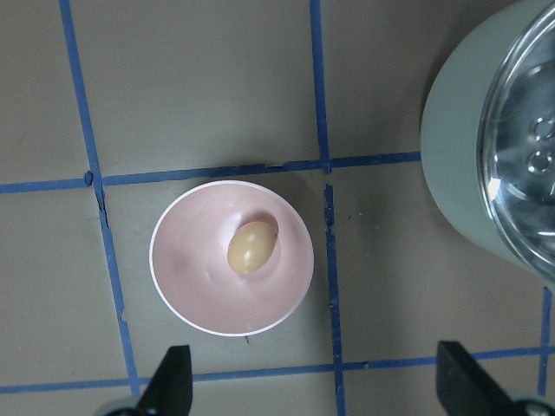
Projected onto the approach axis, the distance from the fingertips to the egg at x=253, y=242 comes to 0.220 meters.
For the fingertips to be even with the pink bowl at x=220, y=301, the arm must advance 0.217 meters.
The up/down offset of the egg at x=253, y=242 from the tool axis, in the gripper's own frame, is 0.003 meters up.
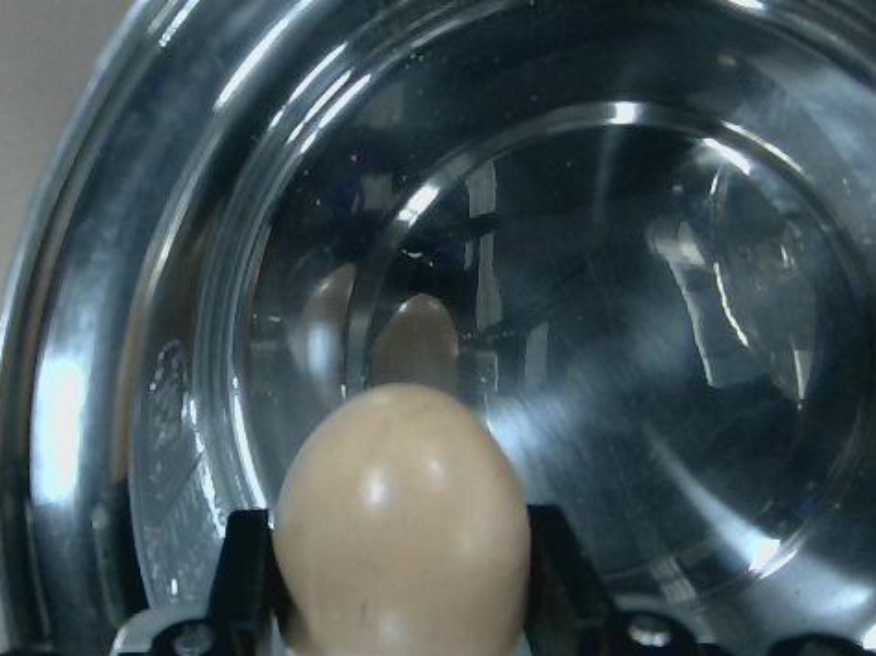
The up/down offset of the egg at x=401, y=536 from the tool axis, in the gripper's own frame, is 0.018 meters up.
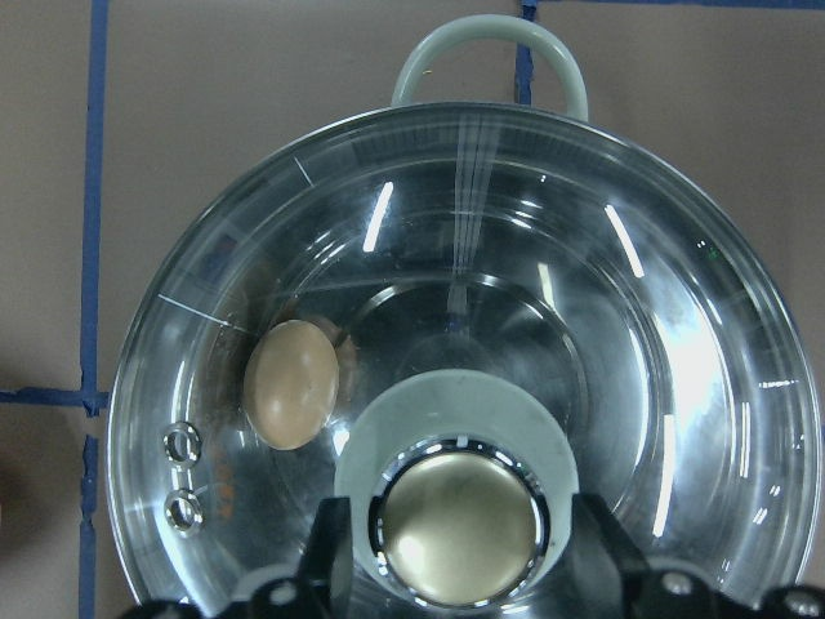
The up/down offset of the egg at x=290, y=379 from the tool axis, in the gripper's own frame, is 0.018 meters up.
